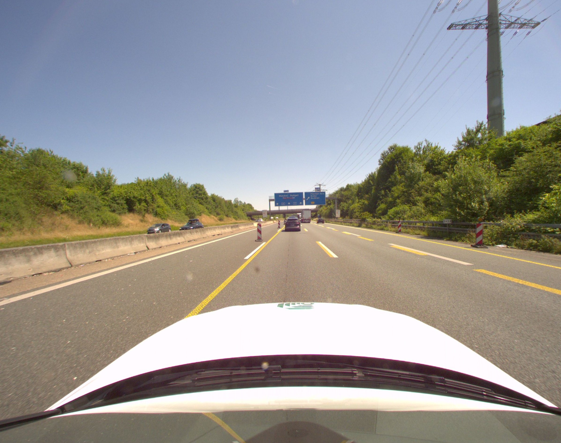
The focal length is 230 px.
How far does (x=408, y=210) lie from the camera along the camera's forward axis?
25.9m

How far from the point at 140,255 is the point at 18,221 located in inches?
1107

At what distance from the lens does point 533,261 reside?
7125mm

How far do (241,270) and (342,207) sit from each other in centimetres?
6471

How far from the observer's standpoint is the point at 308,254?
946 cm

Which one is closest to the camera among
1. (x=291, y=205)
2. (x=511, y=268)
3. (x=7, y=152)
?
(x=511, y=268)

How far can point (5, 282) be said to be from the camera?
6.15m

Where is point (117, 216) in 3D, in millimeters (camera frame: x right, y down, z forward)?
(-27433, -833, 39979)

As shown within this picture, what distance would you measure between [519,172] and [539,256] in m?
9.13

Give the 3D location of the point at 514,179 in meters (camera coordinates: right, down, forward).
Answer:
(14.53, -2.57, 13.15)

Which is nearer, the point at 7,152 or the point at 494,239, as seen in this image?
the point at 494,239

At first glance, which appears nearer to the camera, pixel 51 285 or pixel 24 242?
pixel 51 285

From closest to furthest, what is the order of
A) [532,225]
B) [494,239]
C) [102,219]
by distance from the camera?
[532,225], [494,239], [102,219]

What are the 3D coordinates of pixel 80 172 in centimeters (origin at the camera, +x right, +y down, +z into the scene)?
(-3881, -953, 4637)

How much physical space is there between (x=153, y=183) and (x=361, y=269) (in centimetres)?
6602

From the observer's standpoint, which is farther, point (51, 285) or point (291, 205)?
point (291, 205)

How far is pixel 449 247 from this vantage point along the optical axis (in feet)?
34.6

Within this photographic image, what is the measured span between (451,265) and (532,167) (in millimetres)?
12312

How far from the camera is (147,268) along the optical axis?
25.1 feet

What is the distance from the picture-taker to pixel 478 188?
14.4 m

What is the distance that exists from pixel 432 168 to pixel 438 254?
88.6 feet

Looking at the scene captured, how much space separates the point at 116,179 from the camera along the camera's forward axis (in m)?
44.8

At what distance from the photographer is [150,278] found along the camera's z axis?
6156mm
